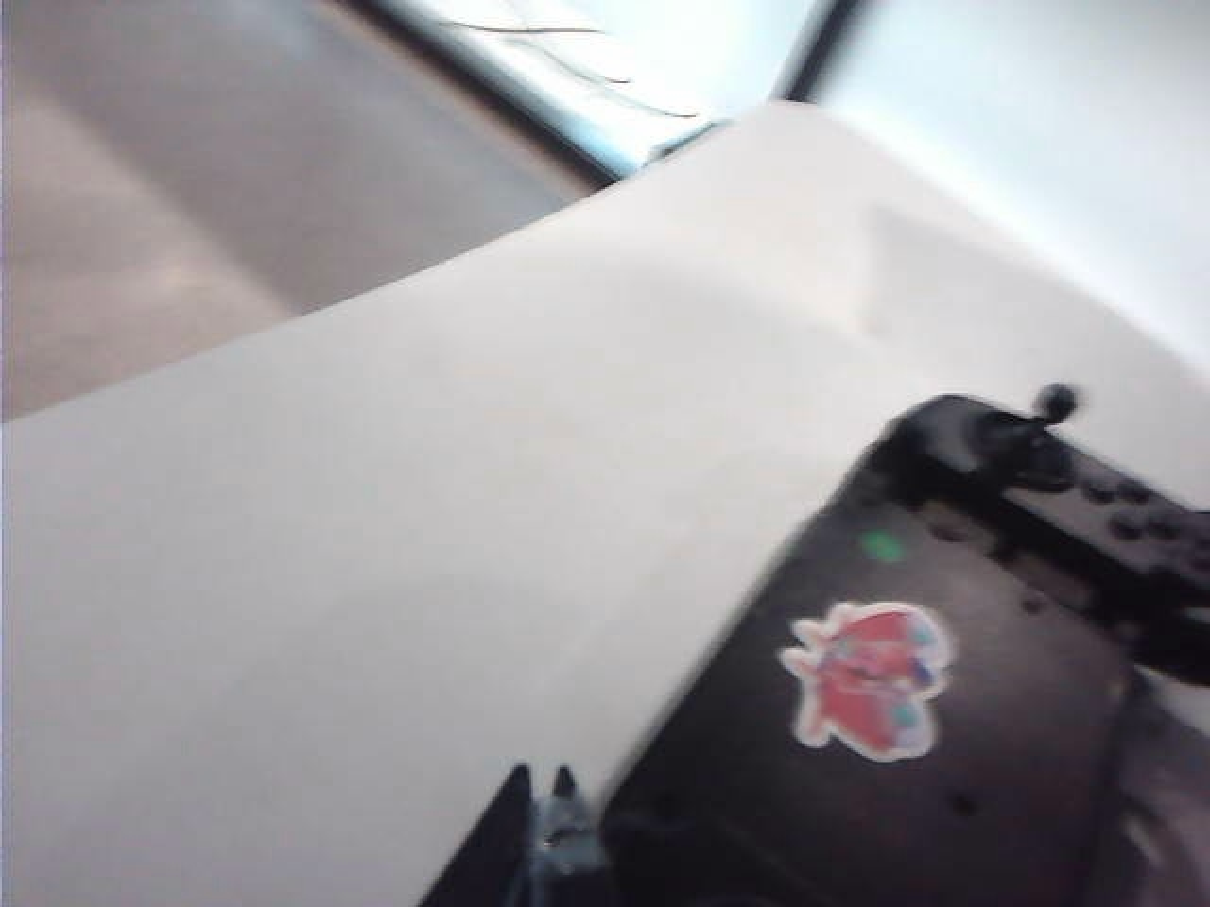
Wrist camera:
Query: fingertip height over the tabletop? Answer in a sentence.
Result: I'd estimate 7.4 centimetres.
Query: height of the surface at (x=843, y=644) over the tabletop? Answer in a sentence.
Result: Its height is 2.7 centimetres.
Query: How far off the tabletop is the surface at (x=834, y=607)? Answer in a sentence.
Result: Its height is 2.6 centimetres.
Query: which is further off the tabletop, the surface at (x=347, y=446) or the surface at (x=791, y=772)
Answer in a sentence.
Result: The surface at (x=791, y=772) is higher.
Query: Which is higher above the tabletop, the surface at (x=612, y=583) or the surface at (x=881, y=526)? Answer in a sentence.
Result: It's the surface at (x=881, y=526).
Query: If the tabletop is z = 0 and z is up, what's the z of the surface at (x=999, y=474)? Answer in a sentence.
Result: It's 3.8 centimetres up.
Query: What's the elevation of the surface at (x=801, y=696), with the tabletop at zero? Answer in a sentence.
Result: It's 2.7 centimetres up.
